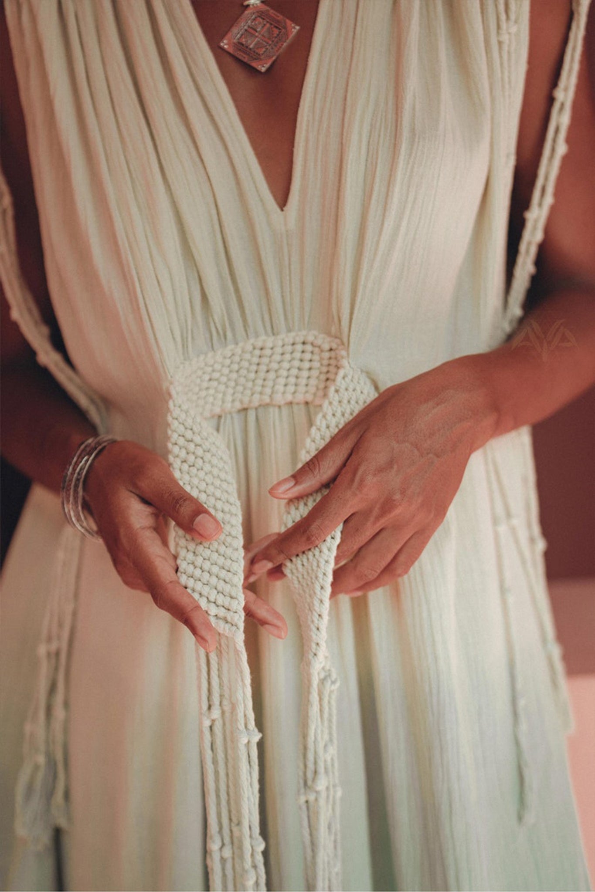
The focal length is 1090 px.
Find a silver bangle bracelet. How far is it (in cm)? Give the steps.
Location: (79, 481)
Endpoints: (72, 525), (89, 437)
Apparent size = √((89 - 72)² + (525 - 437)²) = 90 px
Physical size ≈ 6.0 cm
Depth = focal length × physical size / apparent size = 1090 × 6.0 / 90 = 72.7 cm
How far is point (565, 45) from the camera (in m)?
0.698
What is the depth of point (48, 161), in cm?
71.0
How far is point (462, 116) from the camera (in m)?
0.667
